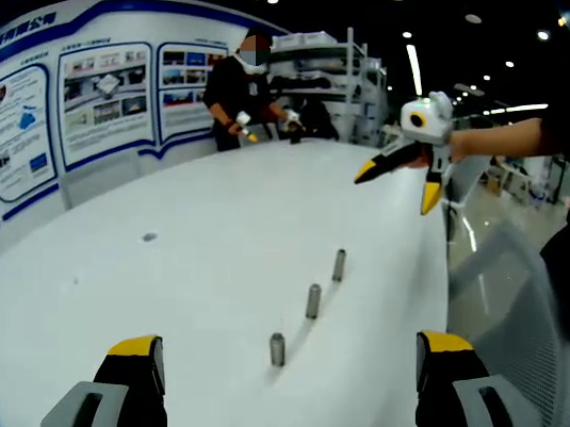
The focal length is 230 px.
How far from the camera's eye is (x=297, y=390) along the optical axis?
18.9cm

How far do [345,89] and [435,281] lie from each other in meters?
2.173

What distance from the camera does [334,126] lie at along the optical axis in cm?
226.4

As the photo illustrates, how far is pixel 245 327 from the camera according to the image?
267 mm

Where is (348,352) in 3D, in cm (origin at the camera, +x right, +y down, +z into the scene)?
(7.9, 16.9, 23.1)

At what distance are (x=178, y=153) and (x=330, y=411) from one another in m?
2.521

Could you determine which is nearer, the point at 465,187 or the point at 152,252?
the point at 152,252

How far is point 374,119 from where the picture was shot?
3058mm

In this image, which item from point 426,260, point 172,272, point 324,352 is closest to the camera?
point 324,352

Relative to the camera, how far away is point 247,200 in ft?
2.084

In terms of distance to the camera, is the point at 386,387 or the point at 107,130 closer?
the point at 386,387

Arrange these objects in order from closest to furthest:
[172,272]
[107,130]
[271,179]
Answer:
[172,272]
[271,179]
[107,130]

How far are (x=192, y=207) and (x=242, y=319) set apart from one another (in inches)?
16.15

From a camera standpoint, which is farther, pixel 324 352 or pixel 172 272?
pixel 172 272

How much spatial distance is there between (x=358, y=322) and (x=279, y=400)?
5.99 inches

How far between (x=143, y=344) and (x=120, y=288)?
0.330m

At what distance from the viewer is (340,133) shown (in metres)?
2.361

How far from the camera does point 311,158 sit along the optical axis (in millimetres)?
1151

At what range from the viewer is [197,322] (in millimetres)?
268

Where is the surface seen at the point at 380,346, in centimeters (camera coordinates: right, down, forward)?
(12.4, 16.8, 23.4)

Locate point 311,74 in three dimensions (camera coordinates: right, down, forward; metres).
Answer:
(0.297, -1.601, 2.221)

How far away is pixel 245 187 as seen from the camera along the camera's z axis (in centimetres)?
73.2

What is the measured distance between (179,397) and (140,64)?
7.892 feet
